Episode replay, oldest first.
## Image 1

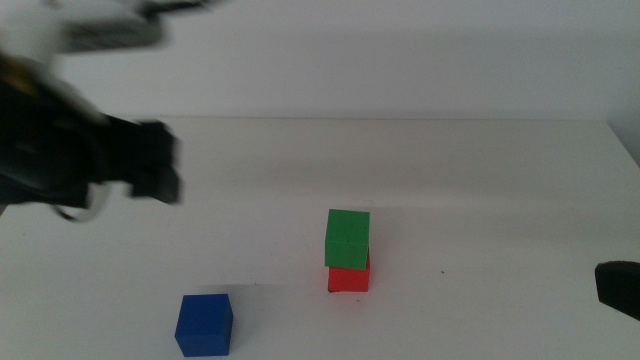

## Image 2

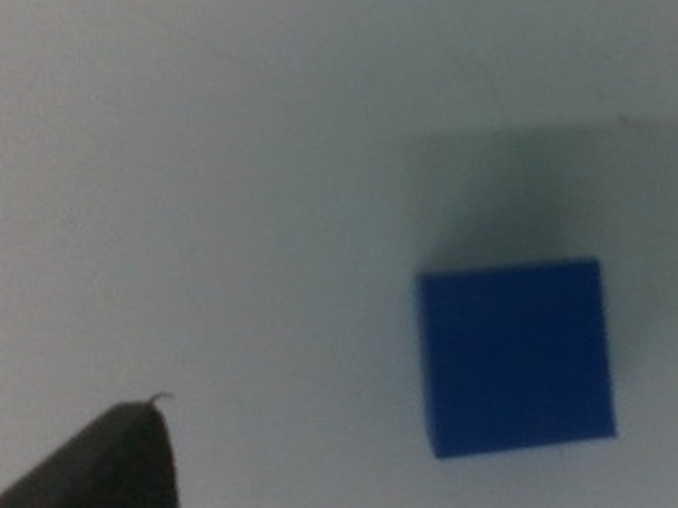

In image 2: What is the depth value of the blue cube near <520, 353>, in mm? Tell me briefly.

From where the picture was taken, the blue cube near <520, 353> is about 301 mm away.

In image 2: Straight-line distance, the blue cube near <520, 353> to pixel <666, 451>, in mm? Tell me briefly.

The distance separating the blue cube near <520, 353> and pixel <666, 451> is roughly 80 mm.

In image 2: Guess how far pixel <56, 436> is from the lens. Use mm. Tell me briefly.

The camera is separated from pixel <56, 436> by 359 mm.

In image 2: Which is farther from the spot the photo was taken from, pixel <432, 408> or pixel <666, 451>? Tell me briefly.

Seen from the camera, of pixel <432, 408> and pixel <666, 451> the further one is pixel <666, 451>.

